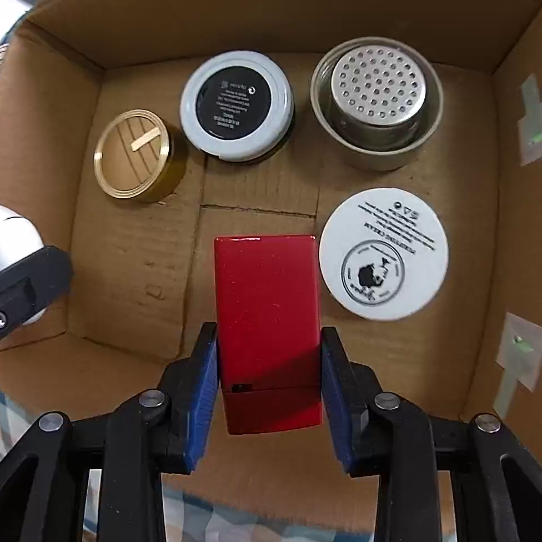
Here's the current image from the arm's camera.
Question: Seen from the camera, does the red rectangular box at (267, 314) have to move closer or farther to get over to the gold-lidded tin at (133, 155)?
A: farther B: closer
Answer: A

Question: In terms of the image's left and right, which way does the gold-lidded tin at (133, 155) go to reach the white round lid?
A: left B: right
Answer: B

Question: The direction from the red rectangular box at (267, 314) to the perforated metal cup in the image: down or up?
A: up B: down
Answer: A

Question: If the robot picked up the white round lid and carried it over to the perforated metal cup, would it move up or down in the image?
A: up B: down
Answer: A

Question: i need to know: does the red rectangular box at (267, 314) go farther from the camera or closer to the camera when it's moved to the white round lid?
A: farther B: closer
Answer: A

Question: The perforated metal cup is the destination. Which way should the red rectangular box at (267, 314) be pushed: left or right?
A: left B: right
Answer: B

Question: Is the 7 cm opening of the gripper too small for the red rectangular box at (267, 314)?
A: Yes B: No
Answer: B

Question: With respect to the image's vertical axis, is the red rectangular box at (267, 314) displaced down or up from the gold-lidded tin at (133, 155)?
A: up B: down
Answer: B

